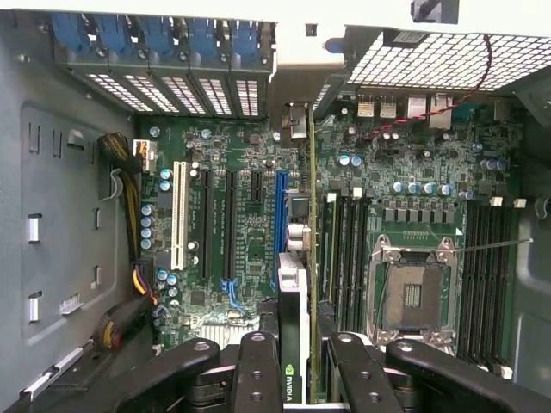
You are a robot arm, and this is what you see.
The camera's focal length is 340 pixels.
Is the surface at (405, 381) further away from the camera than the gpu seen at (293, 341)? no
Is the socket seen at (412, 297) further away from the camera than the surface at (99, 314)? yes
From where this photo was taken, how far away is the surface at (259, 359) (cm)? 9.3
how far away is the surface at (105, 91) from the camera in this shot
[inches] 8.2
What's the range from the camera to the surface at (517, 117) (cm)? 28.4
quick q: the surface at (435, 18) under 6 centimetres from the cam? no
